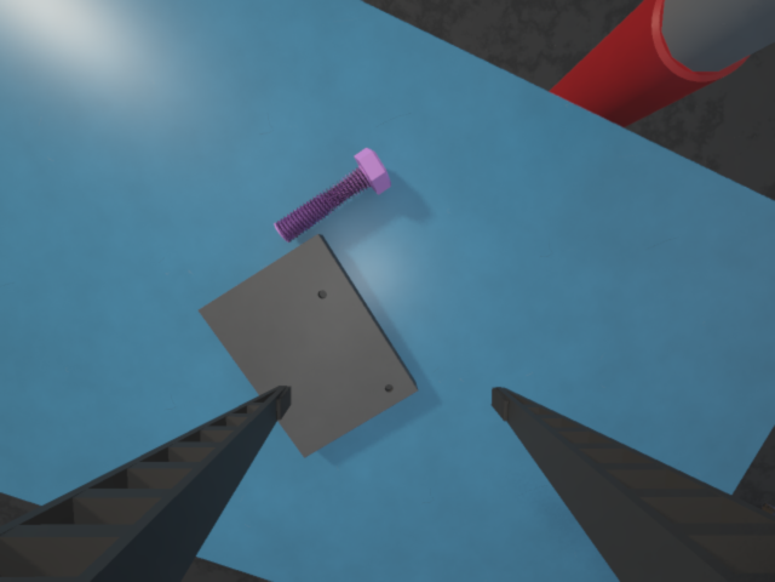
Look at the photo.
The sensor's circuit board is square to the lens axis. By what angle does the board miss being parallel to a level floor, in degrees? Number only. 8
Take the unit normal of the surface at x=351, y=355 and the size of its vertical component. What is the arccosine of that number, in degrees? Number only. 0
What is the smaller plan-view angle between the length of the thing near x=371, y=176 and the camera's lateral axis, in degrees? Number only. 33
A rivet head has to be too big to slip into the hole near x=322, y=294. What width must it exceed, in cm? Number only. 0.7
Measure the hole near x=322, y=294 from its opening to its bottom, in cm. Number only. 0.7
